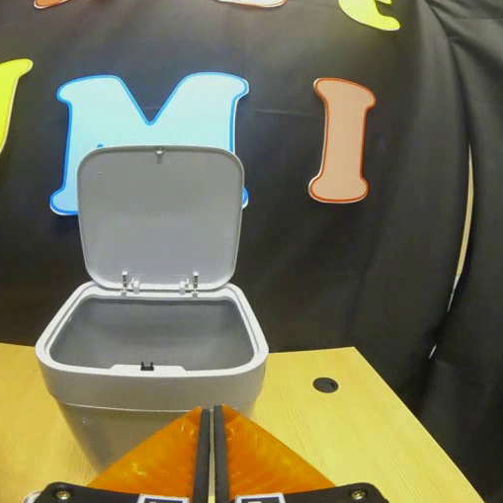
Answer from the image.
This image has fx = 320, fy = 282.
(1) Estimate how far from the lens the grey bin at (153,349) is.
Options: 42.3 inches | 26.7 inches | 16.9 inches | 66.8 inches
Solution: 16.9 inches
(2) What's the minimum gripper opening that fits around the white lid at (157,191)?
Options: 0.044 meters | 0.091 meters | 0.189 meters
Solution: 0.189 meters
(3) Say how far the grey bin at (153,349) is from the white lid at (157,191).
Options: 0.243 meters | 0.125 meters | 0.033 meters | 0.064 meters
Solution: 0.243 meters
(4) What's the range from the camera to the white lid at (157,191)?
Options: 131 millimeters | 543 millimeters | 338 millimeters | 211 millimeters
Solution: 338 millimeters
